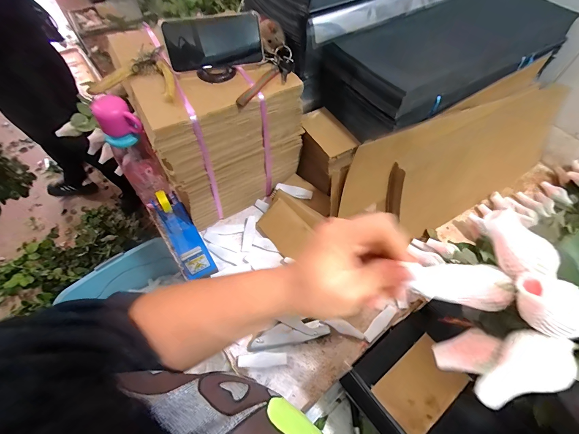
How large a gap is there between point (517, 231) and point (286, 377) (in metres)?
0.469

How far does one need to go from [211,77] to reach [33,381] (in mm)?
495

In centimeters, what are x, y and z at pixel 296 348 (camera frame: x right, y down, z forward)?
(1.3, 25.8, 55.3)

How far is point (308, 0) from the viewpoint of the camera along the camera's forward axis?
465 millimetres

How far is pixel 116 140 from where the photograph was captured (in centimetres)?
52.4

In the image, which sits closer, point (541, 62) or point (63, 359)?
point (63, 359)

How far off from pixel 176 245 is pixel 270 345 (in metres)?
0.304

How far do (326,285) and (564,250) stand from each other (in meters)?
0.174

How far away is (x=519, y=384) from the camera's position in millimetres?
174

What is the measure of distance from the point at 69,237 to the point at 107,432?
6.901 ft

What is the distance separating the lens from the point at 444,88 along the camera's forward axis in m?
0.520

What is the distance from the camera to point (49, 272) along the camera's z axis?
151.7 cm

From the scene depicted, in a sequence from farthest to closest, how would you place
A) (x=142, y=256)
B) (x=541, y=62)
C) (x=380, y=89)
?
(x=142, y=256)
(x=541, y=62)
(x=380, y=89)

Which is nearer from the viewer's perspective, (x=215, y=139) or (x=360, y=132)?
(x=215, y=139)

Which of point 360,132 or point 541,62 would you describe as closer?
point 360,132

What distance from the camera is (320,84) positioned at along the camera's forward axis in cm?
63.2

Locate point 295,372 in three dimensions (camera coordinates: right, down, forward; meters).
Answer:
(0.012, 0.292, 0.530)

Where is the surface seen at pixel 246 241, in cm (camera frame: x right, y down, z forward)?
(-10.5, 5.8, 68.1)

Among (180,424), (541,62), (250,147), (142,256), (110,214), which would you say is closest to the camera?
(180,424)

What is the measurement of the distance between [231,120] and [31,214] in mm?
2194

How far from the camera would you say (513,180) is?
80.4cm

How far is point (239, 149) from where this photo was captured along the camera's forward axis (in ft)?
1.861

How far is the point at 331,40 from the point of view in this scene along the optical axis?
0.541 meters
